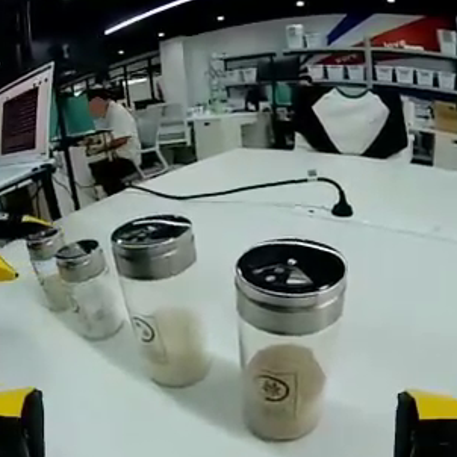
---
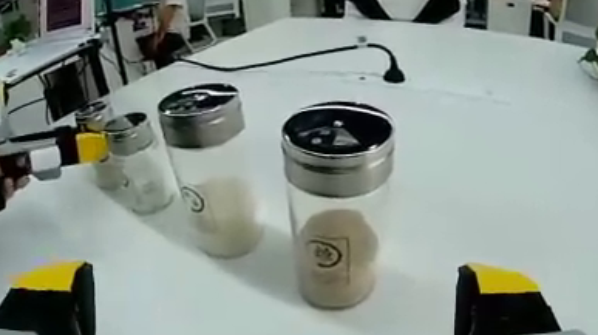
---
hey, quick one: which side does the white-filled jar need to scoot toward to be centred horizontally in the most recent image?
right
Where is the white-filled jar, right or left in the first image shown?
left
